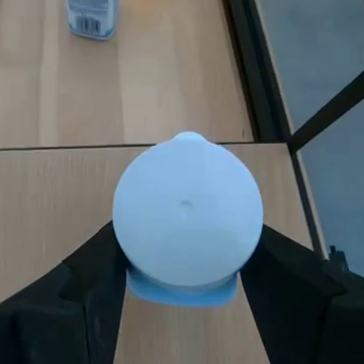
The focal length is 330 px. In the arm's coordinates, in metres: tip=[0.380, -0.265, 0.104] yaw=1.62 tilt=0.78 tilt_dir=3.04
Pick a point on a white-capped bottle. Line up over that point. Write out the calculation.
White-capped bottle: at (187, 219)
Going straight down, the gripper lands at: (185, 235)
Error right in the picture ≈ -0.006 m
Error up in the picture ≈ -0.003 m
Picture right, in the arm's axes = (cos(yaw), sin(yaw)) = (cos(1.62), sin(1.62)) = (-0.049, 0.999)
Picture up, in the arm's axes = (-sin(yaw), cos(yaw)) = (-0.999, -0.049)
Move = error right * picture right + error up * picture up = -0.006 * (-0.049, 0.999) + (-0.003) * (-0.999, -0.049) = (0.003, -0.006) m
Goal = tip + move = (0.380, -0.265) + (0.003, -0.006) = (0.383, -0.271) m
Distance to move = sqrt(0.003^2 + (-0.006)^2) = 0.007 m
Lined up before the move (within 0.02 m)? 0.007 < 0.02, so yes
